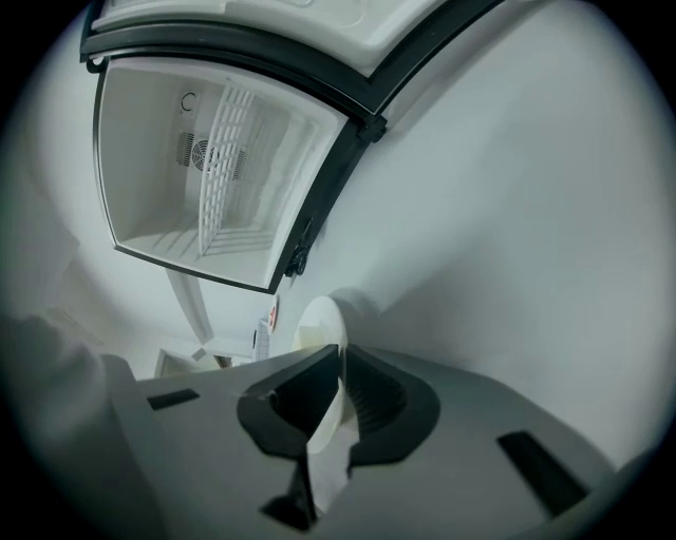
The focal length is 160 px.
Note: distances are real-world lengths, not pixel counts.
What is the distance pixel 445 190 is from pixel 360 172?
145 millimetres

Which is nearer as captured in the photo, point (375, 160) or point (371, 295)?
point (371, 295)

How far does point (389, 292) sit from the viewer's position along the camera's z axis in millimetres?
130

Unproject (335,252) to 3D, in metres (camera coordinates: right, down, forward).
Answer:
(-0.010, -0.024, 0.230)

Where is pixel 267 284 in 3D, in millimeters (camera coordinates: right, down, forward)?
(-178, 37, 360)

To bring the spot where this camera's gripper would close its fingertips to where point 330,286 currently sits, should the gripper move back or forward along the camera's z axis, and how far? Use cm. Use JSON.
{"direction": "forward", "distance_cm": 11.8}

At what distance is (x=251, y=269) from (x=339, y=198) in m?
0.275

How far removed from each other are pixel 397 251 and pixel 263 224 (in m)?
0.452

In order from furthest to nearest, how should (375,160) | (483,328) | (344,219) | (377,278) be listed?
(344,219)
(375,160)
(377,278)
(483,328)

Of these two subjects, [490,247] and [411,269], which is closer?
[490,247]

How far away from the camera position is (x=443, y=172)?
0.326ft

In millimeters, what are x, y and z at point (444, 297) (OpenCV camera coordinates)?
(63, 18, 89)

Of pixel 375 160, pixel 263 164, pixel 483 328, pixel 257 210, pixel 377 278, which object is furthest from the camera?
pixel 257 210

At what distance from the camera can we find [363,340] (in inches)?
5.66

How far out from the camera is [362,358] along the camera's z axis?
8.6 centimetres

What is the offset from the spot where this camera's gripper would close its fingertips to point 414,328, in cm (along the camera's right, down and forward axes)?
(5.7, -1.1, -0.4)

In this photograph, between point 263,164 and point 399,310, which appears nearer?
point 399,310

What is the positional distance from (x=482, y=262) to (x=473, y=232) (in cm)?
1.9

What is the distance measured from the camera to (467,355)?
2.70 inches

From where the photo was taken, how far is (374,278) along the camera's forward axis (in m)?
0.149

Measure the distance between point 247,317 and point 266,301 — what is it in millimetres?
450

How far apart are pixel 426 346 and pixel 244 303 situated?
5.263ft

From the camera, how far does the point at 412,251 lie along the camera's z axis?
0.117 metres

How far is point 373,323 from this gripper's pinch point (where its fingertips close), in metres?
0.047

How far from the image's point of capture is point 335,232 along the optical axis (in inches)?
9.52

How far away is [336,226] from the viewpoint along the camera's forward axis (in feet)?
0.794

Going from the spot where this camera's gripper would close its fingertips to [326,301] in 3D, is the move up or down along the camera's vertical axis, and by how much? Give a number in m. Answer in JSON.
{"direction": "up", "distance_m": 0.021}
